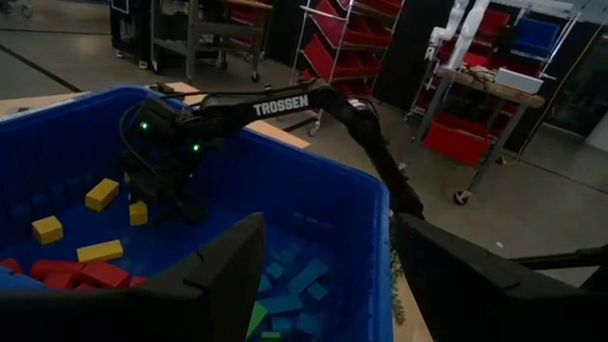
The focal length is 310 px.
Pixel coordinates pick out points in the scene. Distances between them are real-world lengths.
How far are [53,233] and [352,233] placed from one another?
0.51 meters

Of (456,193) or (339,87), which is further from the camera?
(339,87)

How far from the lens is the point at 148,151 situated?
0.57 meters

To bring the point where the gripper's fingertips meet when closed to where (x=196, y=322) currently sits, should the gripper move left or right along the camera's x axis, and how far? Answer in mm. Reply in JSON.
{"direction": "left", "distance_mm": 29}

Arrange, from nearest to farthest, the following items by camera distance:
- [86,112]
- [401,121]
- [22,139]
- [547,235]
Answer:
[22,139]
[86,112]
[547,235]
[401,121]

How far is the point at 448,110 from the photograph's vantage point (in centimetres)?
276.7

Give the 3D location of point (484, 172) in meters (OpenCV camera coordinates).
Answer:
(1.487, -0.011, 2.536)

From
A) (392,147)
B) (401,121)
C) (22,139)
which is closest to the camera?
(22,139)

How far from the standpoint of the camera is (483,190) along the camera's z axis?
2.93 metres

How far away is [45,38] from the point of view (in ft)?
11.33

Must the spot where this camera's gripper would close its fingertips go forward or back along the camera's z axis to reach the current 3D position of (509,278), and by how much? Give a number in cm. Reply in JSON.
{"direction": "back", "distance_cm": 4.7}

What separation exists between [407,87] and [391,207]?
3.75m

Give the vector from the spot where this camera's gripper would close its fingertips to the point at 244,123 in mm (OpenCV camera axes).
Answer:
(-114, -104, 413)

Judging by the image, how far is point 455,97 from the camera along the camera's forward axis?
268.9 cm

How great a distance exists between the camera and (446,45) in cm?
254.6

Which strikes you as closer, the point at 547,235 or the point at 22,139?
the point at 22,139

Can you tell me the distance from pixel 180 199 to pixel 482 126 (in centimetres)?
275.6

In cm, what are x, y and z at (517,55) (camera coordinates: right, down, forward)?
(244.4, -136.7, 351.4)

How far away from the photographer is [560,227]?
266.7 cm

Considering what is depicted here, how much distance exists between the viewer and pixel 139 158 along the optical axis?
0.55 m

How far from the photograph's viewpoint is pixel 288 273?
585mm

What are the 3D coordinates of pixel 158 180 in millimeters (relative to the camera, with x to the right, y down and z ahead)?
(-249, 12, 515)

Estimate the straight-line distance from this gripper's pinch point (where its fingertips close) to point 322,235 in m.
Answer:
0.56

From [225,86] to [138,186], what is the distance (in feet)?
10.26

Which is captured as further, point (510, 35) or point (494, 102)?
point (510, 35)

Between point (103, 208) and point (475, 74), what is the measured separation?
2.41 meters

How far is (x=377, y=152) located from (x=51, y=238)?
0.59m
